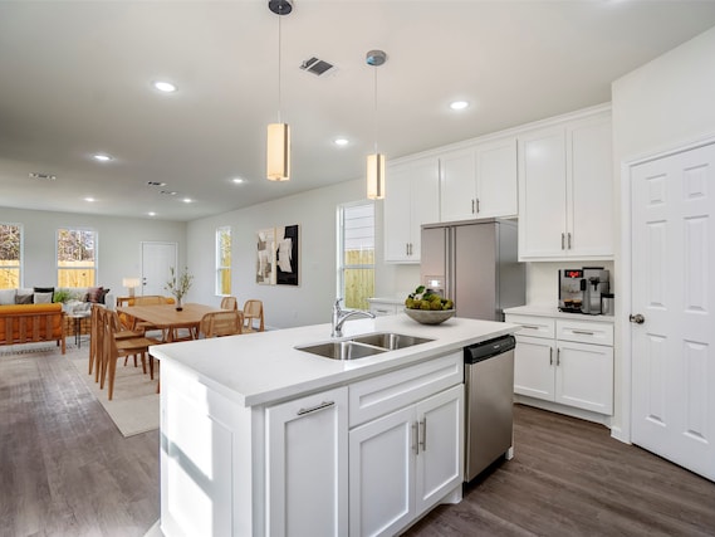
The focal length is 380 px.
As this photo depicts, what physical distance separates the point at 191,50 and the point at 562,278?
3.46 m

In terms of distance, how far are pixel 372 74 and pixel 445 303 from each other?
168cm

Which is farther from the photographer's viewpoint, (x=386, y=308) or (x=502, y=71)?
(x=386, y=308)

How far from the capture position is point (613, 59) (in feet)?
8.35

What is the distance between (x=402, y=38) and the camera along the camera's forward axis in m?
2.29

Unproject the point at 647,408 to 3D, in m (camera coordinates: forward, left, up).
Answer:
(2.64, -2.01, -0.96)

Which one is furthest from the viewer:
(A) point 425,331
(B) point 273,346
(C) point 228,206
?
(C) point 228,206

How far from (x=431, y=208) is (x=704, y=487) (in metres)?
3.13

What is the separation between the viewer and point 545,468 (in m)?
2.43

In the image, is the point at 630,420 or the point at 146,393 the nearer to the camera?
the point at 630,420

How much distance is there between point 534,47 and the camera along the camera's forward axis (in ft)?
7.83

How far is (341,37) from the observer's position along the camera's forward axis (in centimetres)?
228

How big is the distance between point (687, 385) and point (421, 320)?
1701mm

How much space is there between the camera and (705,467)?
7.50 feet

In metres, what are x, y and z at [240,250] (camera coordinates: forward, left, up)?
(8.59, 2.61, 0.39)

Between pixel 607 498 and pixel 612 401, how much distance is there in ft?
3.59

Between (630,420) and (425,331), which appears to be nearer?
(425,331)

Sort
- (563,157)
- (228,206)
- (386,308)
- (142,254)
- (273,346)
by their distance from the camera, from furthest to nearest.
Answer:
(142,254) > (228,206) > (386,308) > (563,157) > (273,346)

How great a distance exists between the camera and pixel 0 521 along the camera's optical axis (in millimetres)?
1928

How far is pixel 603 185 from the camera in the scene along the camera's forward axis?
318 centimetres

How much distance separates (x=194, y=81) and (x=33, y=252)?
334 inches

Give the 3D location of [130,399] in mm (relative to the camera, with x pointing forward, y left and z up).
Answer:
(3665, 2167, -1245)

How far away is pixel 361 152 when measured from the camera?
4500 mm
